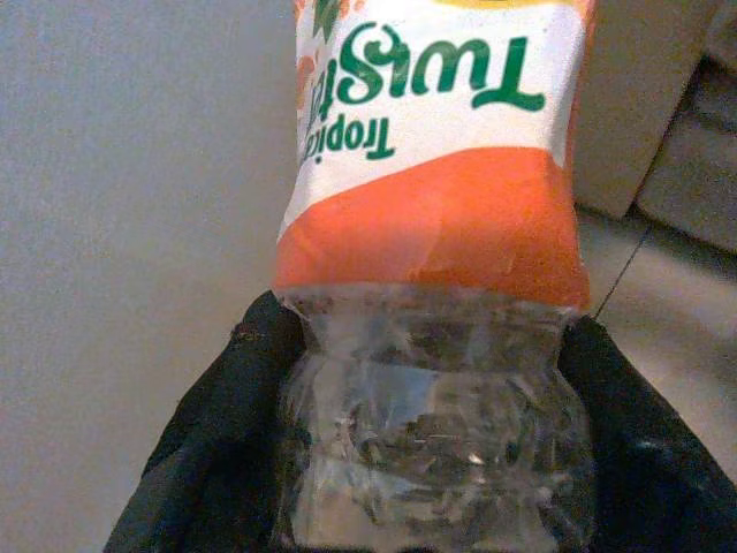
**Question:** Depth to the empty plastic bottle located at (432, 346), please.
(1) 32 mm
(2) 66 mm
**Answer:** 2

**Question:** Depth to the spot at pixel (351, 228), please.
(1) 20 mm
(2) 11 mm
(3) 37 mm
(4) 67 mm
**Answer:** 4

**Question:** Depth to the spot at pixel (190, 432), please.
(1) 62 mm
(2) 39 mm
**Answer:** 1

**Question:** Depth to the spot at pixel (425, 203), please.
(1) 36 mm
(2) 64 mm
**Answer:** 2

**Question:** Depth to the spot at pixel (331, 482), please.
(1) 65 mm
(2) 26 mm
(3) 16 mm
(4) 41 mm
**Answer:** 1

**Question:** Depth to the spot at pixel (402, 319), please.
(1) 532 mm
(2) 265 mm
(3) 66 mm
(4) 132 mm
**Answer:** 3

